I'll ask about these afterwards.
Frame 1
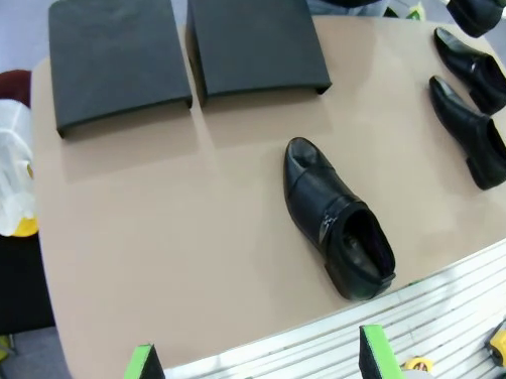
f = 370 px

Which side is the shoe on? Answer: right
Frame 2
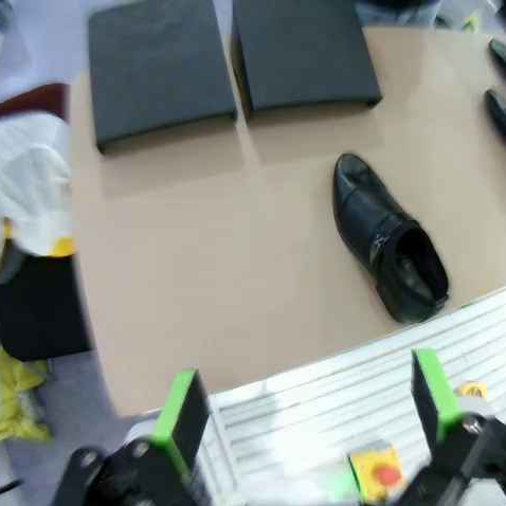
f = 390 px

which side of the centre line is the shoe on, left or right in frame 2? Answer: right
